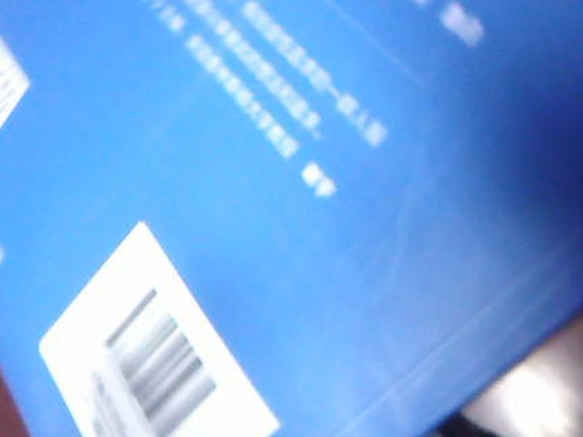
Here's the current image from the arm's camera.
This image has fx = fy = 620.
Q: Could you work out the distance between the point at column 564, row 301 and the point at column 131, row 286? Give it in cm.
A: 7.5 centimeters
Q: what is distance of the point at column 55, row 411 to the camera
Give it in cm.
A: 12.7 centimeters
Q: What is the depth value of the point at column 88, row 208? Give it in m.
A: 0.127 meters
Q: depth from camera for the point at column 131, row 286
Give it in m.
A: 0.120 meters
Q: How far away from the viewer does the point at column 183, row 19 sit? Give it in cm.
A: 11.9 centimeters
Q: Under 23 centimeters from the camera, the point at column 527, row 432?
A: yep
